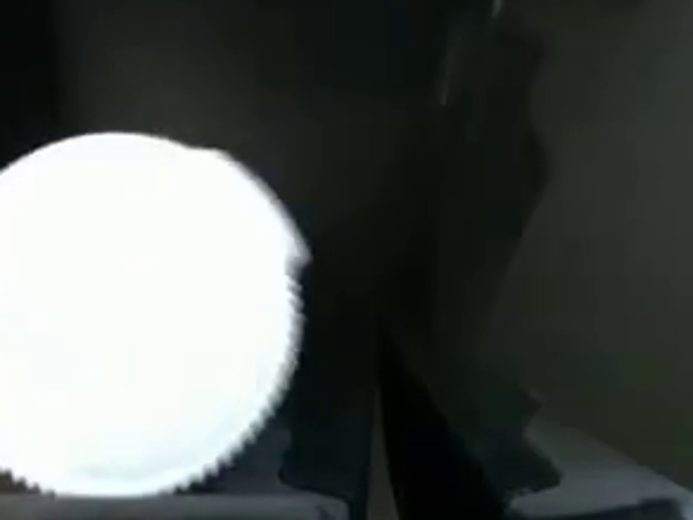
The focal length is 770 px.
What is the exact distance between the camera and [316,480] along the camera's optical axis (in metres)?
0.061

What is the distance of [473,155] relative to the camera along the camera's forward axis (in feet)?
0.391

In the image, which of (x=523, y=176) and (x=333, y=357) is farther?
(x=523, y=176)

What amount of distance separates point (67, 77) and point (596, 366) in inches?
3.65

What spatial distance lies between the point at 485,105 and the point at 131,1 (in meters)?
0.058

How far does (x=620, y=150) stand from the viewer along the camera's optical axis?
0.397 feet

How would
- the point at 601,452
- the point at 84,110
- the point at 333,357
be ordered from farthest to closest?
the point at 84,110 → the point at 333,357 → the point at 601,452

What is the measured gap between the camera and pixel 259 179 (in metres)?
0.117

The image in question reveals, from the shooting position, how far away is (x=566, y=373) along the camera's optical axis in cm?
12.0

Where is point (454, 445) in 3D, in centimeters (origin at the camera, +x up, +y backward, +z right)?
(-1.7, -7.1, 1.0)

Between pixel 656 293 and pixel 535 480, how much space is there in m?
0.068

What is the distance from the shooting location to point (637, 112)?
4.77 inches

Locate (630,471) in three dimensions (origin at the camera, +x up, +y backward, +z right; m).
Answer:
(-0.017, -0.065, 0.023)

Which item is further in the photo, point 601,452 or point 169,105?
point 169,105

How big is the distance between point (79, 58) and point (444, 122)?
0.189 ft

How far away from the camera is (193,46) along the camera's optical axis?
0.117 m

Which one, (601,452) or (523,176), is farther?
(523,176)

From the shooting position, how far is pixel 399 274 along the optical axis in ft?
0.389

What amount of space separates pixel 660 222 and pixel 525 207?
21 millimetres

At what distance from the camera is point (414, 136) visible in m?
0.119

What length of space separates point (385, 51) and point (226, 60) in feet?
0.081

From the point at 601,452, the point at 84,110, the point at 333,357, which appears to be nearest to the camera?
the point at 601,452

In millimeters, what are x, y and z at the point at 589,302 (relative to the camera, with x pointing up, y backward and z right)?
(-6, -120, 37)
